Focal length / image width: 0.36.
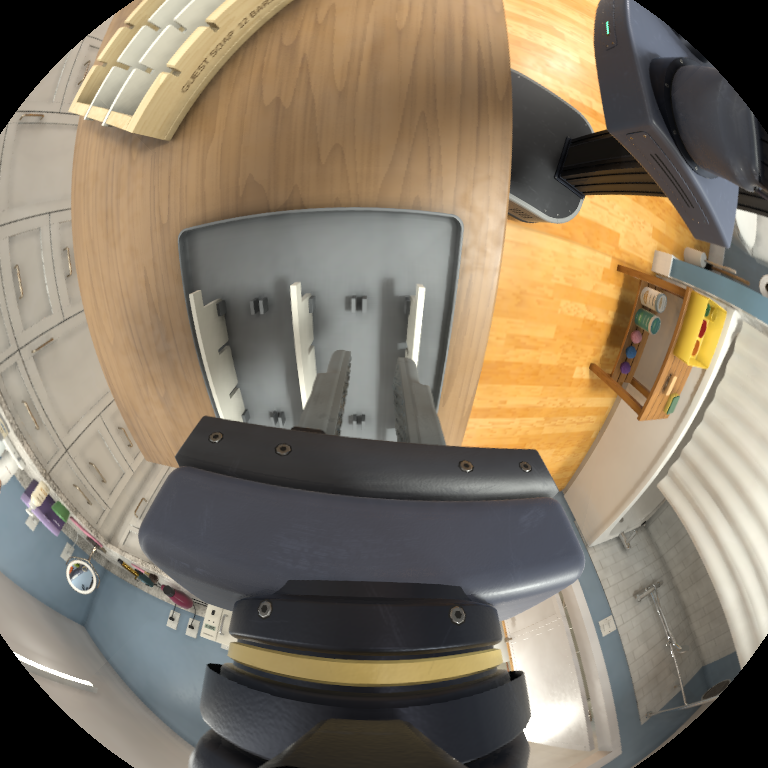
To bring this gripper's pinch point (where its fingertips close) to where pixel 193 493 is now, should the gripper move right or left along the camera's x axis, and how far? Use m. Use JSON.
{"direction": "left", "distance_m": 0.037}

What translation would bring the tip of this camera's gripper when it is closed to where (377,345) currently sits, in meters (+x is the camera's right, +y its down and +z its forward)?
(0.000, -0.030, 0.116)

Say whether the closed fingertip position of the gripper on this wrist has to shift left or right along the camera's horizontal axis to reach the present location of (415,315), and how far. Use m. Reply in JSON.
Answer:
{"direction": "right", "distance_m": 0.032}

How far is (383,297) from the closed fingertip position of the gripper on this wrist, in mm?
116

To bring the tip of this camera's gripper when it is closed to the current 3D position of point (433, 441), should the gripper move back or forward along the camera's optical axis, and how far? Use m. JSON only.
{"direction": "back", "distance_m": 0.064}

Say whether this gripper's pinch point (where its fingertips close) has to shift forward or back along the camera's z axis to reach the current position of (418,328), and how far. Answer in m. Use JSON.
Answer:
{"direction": "forward", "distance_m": 0.055}

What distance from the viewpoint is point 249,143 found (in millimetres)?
168

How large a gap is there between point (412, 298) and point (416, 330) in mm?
40

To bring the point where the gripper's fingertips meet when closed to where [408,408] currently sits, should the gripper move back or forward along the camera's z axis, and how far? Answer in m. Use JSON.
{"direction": "back", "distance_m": 0.047}

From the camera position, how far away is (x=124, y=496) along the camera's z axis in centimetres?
90.8

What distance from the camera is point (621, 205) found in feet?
2.438

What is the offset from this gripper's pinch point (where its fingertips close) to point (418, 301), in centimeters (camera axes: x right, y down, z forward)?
(3.4, -5.5, 4.4)

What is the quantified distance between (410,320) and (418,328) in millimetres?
32

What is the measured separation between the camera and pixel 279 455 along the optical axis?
0.067 metres

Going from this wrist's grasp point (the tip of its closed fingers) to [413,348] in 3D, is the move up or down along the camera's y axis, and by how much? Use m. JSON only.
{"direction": "up", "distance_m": 0.020}

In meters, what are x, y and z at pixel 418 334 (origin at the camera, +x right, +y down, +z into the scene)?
(0.028, -0.040, 0.221)

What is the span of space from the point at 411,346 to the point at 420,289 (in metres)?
0.054

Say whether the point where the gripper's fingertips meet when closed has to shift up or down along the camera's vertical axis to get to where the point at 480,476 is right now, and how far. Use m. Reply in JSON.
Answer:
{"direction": "down", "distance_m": 0.035}

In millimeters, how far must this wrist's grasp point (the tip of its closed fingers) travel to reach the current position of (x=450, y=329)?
127

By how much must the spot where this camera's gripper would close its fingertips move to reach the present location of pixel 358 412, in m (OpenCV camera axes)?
(-0.023, 0.043, 0.160)
